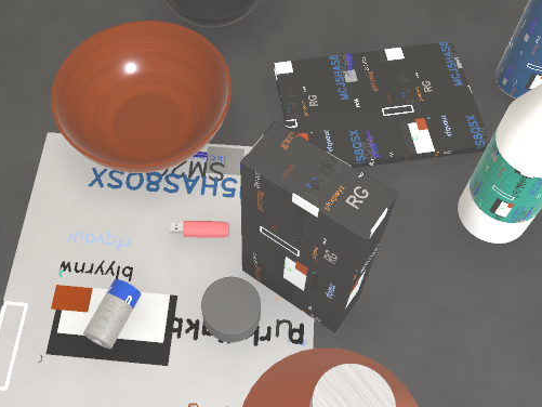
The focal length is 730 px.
1. What distance is the point at (x=510, y=248) from the camera at?
A: 553.0 centimetres
B: 132.2 centimetres
C: 64.6 centimetres
D: 270.3 centimetres
C
2. Tell me the distance from the camera to the box at (x=309, y=224).
A: 47.5 centimetres
B: 73.8 centimetres
A
3. How far apart, point to point, are the point at (x=510, y=248) and the box at (x=309, y=224)?
A: 97.9 centimetres
B: 49.3 centimetres
C: 12.5 centimetres
D: 24.9 centimetres
D
4. Let me know the depth of the point at (x=187, y=385).
A: 58.2 centimetres
B: 35.4 centimetres
A
5. What is the distance between the point at (x=460, y=88) and the point at (x=187, y=385), measured point to point?
A: 55.8 centimetres
B: 25.4 centimetres
C: 37.7 centimetres
C
6. Estimate how far from the lens the point at (x=438, y=117) is.
A: 33.3 centimetres
B: 69.4 centimetres
B
